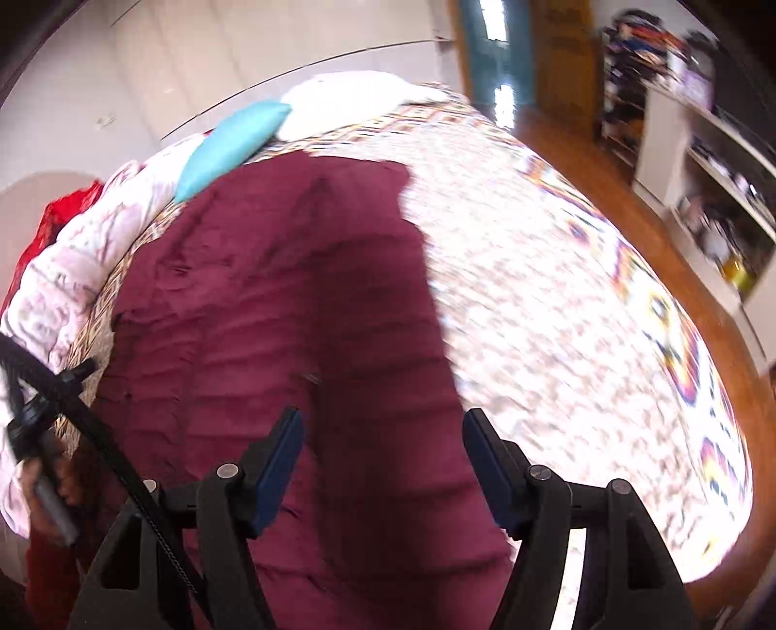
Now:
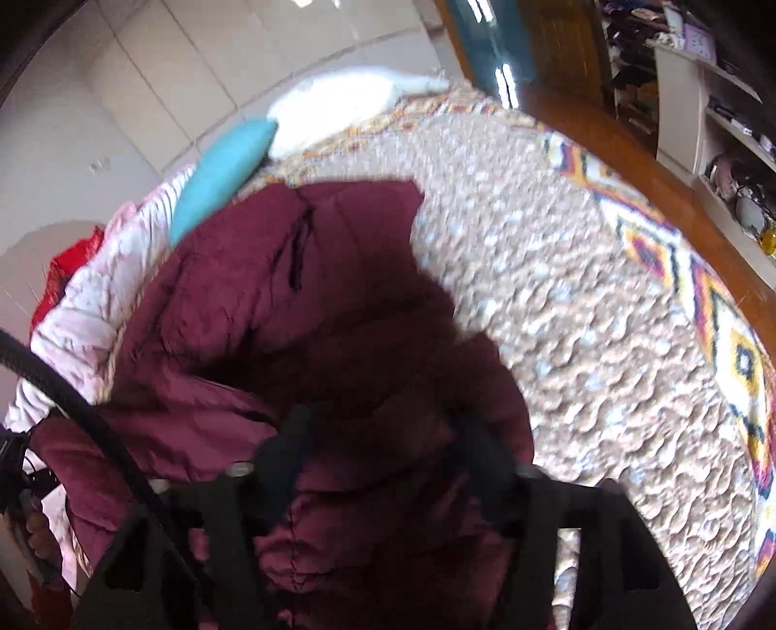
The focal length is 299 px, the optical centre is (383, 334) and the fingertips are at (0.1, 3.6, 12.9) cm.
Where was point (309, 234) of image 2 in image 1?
[323, 192]
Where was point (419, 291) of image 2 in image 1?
[406, 235]
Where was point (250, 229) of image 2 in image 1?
[276, 181]
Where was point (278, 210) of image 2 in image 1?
[300, 169]
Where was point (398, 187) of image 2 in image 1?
[397, 168]
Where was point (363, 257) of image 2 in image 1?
[365, 210]
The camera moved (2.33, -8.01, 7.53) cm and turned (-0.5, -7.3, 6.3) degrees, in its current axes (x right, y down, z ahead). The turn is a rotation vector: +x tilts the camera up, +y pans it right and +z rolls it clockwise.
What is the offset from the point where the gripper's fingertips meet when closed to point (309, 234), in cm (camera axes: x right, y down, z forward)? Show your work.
In image 1: (323, 192)
Lens distortion: too large to triangulate
Depth ≈ 24.8 cm
Right of the camera ≈ -6.5 cm
Down from the camera ≈ -8.8 cm
From the fingertips = (right, down, depth) − fingertips = (-6.5, -8.8, 24.8) − (0.1, 3.6, 12.9) = (-6.6, -12.4, 11.9) cm
Between the fingers? no
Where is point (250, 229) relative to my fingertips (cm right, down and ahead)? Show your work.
In image 1: (276, 181)
Lens distortion: too large to triangulate
Depth ≈ 26.3 cm
Right of the camera ≈ -13.1 cm
Down from the camera ≈ -10.4 cm
From the fingertips = (right, down, depth) − fingertips = (-13.1, -10.4, 26.3) − (0.1, 3.6, 12.9) = (-13.2, -14.0, 13.4) cm
Between the fingers? no
